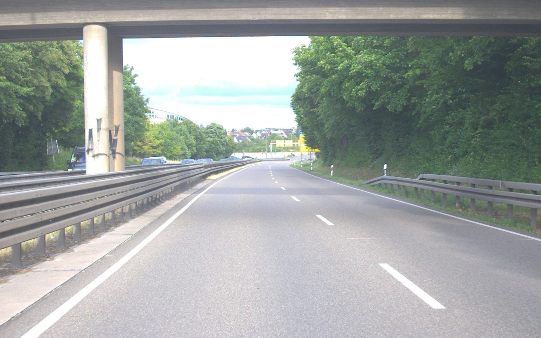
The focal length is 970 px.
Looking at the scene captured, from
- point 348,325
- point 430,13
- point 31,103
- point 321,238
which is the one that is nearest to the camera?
point 348,325

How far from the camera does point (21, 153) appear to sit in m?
66.9

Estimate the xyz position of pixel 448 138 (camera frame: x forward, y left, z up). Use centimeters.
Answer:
(5260, -981, 148)

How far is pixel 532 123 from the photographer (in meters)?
37.1

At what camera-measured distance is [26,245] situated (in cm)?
1270

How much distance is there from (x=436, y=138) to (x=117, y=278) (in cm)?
4892

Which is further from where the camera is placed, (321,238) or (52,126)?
(52,126)

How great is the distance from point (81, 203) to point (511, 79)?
2924 cm

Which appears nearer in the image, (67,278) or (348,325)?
(348,325)

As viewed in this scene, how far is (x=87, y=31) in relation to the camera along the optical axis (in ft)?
87.3

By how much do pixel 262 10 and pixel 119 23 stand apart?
363 cm

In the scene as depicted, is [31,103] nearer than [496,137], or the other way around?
[496,137]

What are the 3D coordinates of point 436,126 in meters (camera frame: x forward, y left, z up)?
(60.48, -10.52, 2.46)

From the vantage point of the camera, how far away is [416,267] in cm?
1314

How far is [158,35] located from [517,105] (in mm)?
20652

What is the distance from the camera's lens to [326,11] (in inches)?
916

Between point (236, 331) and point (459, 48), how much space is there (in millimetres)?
33556

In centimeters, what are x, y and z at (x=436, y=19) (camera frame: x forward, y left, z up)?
(2342, -407, 352)

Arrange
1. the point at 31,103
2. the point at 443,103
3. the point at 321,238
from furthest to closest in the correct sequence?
1. the point at 31,103
2. the point at 443,103
3. the point at 321,238

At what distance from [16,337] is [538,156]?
103 feet

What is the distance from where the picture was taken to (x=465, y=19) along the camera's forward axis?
23201 millimetres

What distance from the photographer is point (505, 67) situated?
4074 centimetres

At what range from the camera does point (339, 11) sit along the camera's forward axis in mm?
23230
